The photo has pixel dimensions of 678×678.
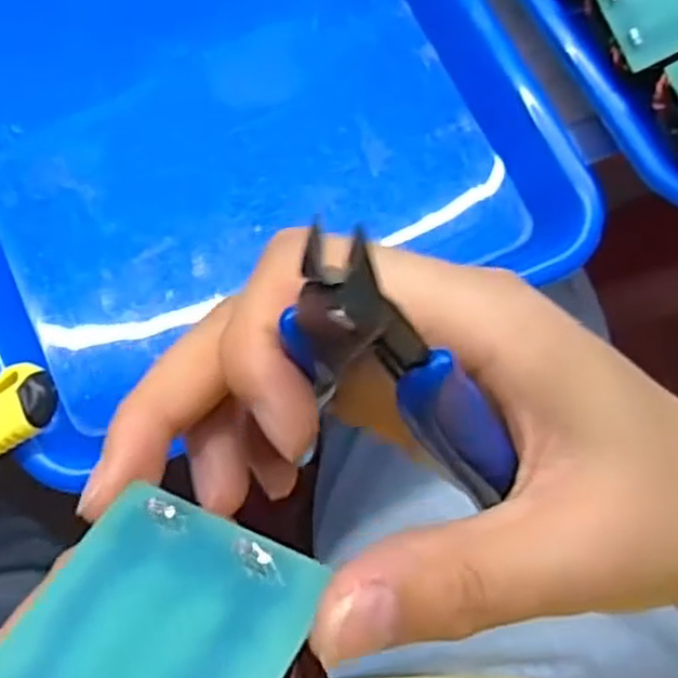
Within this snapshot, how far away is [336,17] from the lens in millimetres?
362

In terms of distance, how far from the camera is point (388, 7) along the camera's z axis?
1.189ft

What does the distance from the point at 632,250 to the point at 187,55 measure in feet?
1.684

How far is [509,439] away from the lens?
0.479 ft

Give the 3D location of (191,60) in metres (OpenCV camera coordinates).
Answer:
(-0.069, -0.130, 0.353)

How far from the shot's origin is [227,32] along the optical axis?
1.172ft

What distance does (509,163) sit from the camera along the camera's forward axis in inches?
13.68

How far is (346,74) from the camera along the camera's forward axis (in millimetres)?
356

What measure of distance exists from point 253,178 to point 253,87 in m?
0.045

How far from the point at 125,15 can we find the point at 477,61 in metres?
0.163

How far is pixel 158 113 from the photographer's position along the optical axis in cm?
34.5

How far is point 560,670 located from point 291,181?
0.912 ft

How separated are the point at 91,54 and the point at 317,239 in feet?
0.853

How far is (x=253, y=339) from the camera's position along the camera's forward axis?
135 mm

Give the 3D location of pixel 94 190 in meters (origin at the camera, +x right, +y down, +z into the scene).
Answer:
(-0.108, -0.066, 0.334)

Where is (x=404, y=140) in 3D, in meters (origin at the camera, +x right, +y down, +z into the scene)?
(0.027, -0.089, 0.352)

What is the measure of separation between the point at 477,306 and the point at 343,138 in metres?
0.226

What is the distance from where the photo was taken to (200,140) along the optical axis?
1.131 feet
